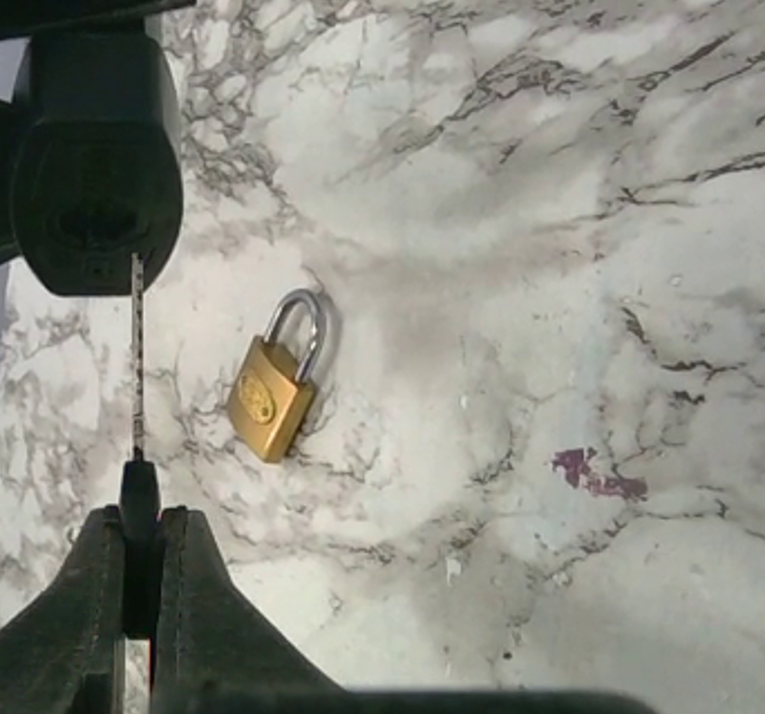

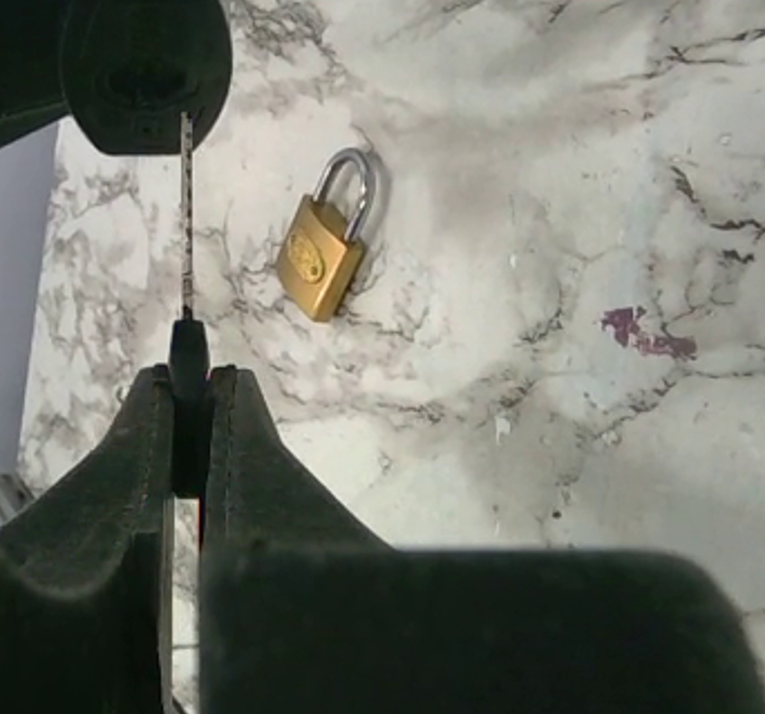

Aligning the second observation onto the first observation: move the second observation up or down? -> Down
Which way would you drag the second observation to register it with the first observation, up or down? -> Down
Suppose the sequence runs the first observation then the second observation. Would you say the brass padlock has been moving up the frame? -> Yes
